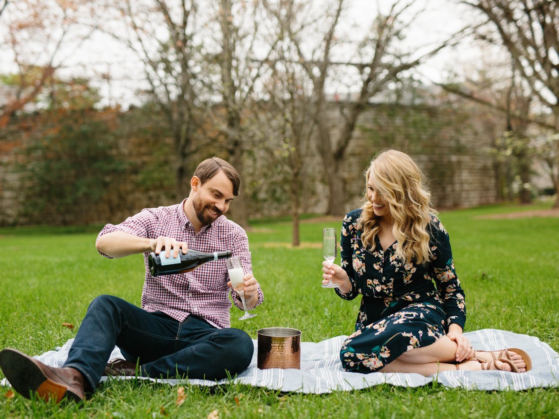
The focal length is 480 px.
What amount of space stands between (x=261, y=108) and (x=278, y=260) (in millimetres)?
4373

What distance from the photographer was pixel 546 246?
9.01 metres

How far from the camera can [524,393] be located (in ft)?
8.38

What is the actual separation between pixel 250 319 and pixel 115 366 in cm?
171

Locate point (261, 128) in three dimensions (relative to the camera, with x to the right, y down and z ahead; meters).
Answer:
(-0.39, -1.79, 10.58)

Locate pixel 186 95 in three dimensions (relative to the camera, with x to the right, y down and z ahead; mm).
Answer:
(-2694, -3308, 13945)

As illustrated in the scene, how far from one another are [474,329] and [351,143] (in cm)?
1883

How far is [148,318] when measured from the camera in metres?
2.84

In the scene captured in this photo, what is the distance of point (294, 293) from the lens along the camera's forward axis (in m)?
5.38

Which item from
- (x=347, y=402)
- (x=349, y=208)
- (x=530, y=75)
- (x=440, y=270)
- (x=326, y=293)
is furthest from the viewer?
(x=349, y=208)

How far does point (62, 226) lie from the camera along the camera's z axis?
20182 mm

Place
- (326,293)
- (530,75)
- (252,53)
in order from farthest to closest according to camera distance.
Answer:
(530,75)
(252,53)
(326,293)

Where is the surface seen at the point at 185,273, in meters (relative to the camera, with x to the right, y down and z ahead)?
(-0.59, 0.40, 2.99)

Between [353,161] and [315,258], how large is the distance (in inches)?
586

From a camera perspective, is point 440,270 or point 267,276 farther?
point 267,276

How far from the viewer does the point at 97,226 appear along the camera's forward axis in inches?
788

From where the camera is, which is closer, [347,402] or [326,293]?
[347,402]

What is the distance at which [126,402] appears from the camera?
246 centimetres

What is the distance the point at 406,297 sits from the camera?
123 inches

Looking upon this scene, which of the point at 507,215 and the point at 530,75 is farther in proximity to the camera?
the point at 507,215

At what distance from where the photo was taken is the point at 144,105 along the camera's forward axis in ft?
63.2

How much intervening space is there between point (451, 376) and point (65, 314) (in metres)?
3.58

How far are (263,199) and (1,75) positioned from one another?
11.5 meters
